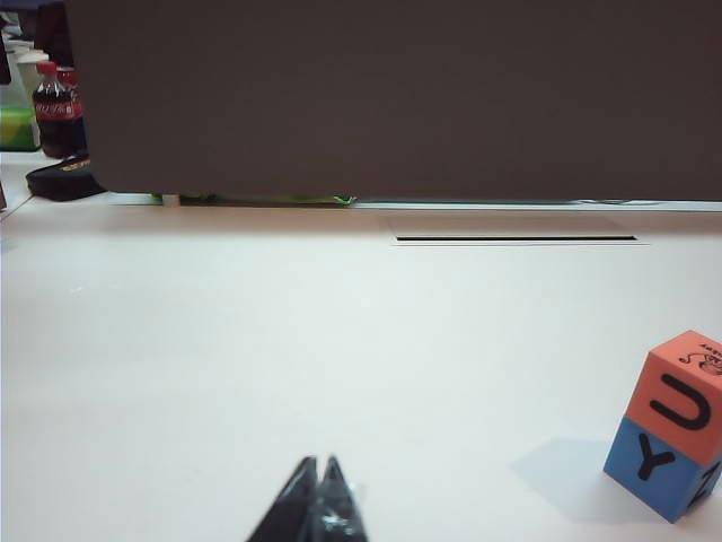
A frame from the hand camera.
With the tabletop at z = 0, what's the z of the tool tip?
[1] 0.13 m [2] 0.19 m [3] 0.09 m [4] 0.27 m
[2] 0.19 m

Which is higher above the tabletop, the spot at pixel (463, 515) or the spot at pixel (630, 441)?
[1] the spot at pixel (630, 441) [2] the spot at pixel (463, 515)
[1] the spot at pixel (630, 441)

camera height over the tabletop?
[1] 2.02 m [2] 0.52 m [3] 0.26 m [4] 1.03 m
[3] 0.26 m

